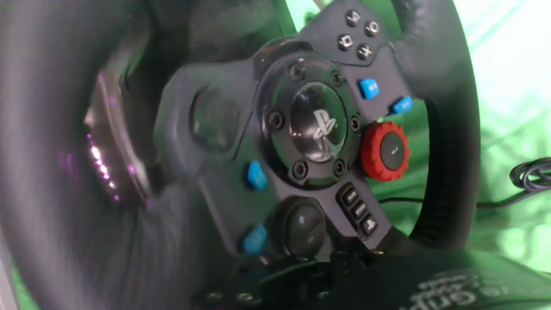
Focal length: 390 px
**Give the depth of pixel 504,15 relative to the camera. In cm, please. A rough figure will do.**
32

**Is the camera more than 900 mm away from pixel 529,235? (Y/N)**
N.

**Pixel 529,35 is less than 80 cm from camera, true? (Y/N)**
Y.

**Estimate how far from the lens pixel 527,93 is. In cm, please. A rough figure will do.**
34

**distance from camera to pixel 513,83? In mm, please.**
339

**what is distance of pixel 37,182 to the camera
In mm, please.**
102

